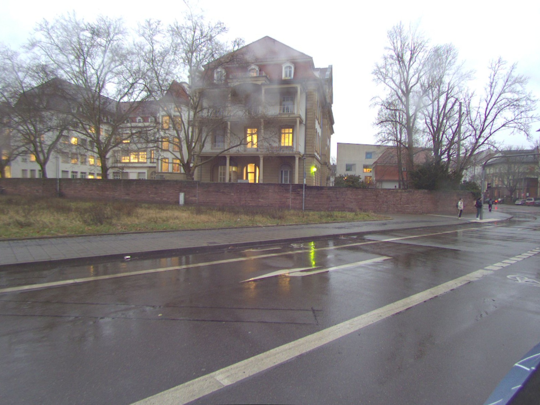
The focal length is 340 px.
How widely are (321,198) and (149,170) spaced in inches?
2106

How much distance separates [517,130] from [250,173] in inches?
1225

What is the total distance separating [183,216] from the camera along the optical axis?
1575 cm

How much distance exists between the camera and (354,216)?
828 inches

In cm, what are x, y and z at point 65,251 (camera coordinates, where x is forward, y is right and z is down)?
(777, -485, 112)

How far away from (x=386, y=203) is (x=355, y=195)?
313 cm

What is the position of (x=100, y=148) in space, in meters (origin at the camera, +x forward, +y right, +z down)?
(37.88, -19.56, -6.02)

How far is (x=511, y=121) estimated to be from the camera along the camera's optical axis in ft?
108

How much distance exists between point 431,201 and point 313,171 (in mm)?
14531

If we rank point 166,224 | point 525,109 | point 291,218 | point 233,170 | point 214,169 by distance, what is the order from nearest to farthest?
point 166,224
point 291,218
point 525,109
point 233,170
point 214,169

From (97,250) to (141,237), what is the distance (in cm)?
212

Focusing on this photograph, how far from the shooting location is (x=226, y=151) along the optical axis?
42.3 metres

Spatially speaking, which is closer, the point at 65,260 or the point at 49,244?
the point at 65,260

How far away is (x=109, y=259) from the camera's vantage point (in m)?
7.85

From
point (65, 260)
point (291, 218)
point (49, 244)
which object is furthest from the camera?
point (291, 218)

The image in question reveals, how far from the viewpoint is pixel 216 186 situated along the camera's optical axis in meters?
32.1

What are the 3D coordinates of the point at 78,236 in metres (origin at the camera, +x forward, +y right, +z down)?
(9.93, -5.79, 0.98)

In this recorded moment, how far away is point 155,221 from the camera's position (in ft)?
43.7

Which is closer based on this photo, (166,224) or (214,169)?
(166,224)

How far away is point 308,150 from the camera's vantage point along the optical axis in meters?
42.9

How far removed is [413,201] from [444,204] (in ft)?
13.9

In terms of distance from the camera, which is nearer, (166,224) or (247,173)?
(166,224)

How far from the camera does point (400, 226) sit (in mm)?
17858
